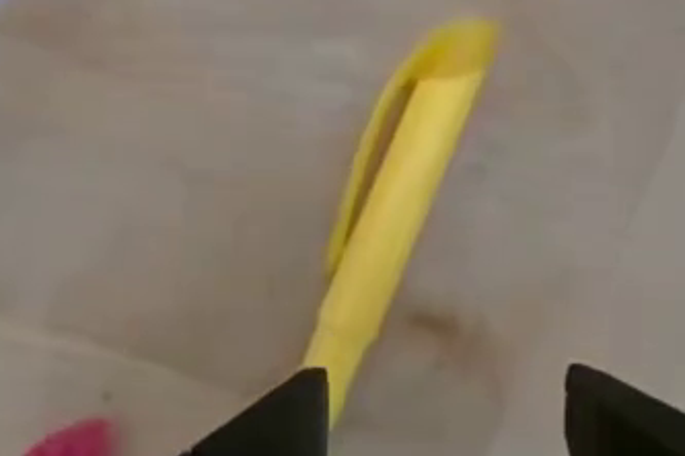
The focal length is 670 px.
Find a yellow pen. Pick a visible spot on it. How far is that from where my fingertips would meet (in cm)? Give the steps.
Where the fingertips would meet: at (445, 392), depth ≈ 10.9 cm
Yellow pen: at (441, 72), depth ≈ 12.6 cm
Forward = object depth − fingertip depth = 12.6 − 10.9 = 1.7 cm
Right of the fingertips ≈ 0.1 cm
Down from the fingertips ≈ -5.8 cm
Distance = √(forward² + right² + down²) = √(1.7² + 0.1² + (-5.8)²) = 6.0 cm
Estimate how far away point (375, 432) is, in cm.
13.2
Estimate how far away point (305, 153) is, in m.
0.126
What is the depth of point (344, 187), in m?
0.128
